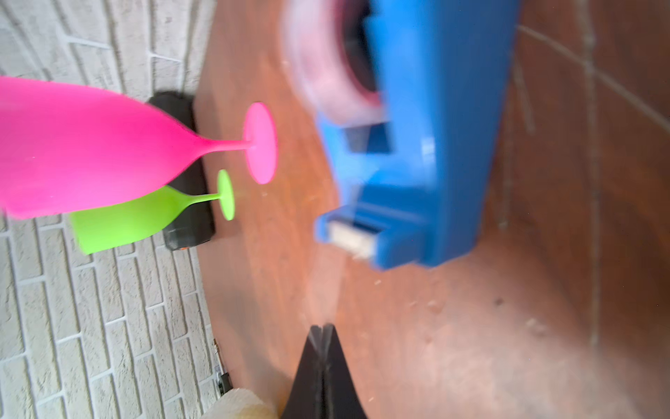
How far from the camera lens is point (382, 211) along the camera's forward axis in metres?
0.088

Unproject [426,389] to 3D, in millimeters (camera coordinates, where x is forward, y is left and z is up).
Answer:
(121, -53, -88)

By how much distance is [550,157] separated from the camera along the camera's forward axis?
7.2 centimetres

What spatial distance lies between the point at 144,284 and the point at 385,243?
2.832 ft

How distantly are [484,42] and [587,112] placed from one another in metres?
0.034

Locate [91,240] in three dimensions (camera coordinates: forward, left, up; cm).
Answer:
(25.5, 25.3, -3.5)

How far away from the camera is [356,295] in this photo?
0.507 feet

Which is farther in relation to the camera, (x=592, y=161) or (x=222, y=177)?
(x=222, y=177)

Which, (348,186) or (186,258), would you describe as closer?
(348,186)

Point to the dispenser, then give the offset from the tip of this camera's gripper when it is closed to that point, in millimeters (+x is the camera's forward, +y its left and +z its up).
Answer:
(417, 163), offset (-25, -27, 63)

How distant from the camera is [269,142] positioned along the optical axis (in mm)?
217

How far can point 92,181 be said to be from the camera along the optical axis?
0.152 m

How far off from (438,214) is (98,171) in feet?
0.655

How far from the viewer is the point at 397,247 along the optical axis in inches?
2.91

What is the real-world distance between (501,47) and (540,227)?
0.176 feet

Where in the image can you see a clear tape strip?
(325, 290)

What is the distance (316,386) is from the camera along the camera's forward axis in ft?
0.214

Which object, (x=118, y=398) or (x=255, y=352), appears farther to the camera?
(x=118, y=398)

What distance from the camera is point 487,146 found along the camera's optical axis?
7.7 centimetres
